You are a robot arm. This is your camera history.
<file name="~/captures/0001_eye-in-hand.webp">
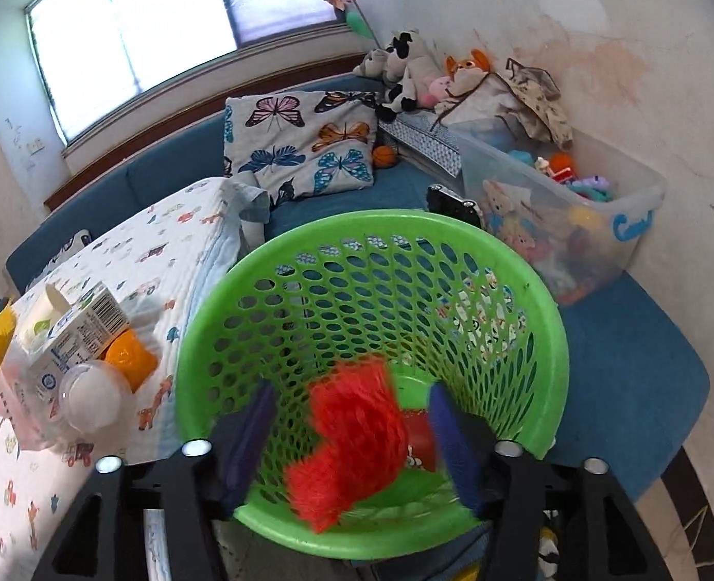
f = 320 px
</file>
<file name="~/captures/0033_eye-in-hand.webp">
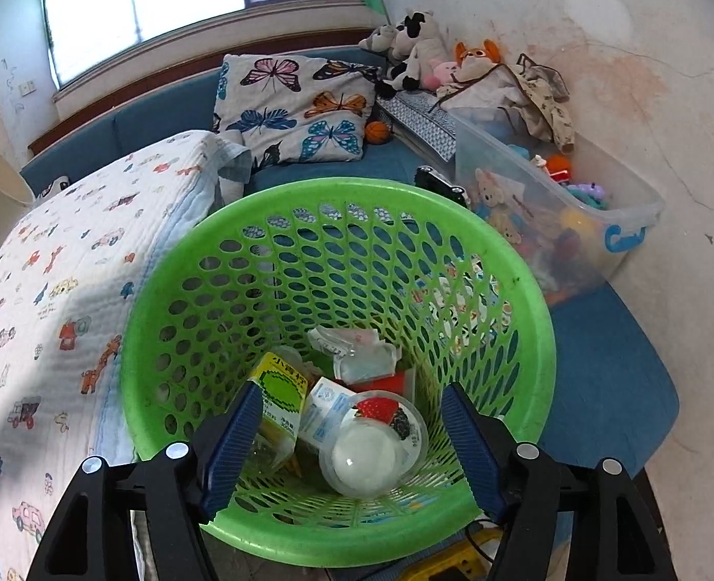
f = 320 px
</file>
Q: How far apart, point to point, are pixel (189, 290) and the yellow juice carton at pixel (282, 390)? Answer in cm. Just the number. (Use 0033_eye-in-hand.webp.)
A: 11.0
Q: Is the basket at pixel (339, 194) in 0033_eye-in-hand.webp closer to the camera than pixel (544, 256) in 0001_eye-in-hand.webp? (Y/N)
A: Y
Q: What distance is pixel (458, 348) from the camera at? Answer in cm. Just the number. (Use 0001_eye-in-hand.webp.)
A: 32.3
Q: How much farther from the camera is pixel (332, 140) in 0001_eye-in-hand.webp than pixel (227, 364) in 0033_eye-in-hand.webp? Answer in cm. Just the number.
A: 78.5
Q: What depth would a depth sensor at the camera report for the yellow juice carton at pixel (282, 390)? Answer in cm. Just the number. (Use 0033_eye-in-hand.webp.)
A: 24.7
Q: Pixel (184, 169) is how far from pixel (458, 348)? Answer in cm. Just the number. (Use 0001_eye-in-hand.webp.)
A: 125.7
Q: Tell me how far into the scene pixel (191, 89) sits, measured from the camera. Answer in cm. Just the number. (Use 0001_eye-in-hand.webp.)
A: 141.9
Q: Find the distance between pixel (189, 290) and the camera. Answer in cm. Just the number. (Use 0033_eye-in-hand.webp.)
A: 22.0
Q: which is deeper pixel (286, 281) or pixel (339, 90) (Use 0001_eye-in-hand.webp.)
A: pixel (339, 90)
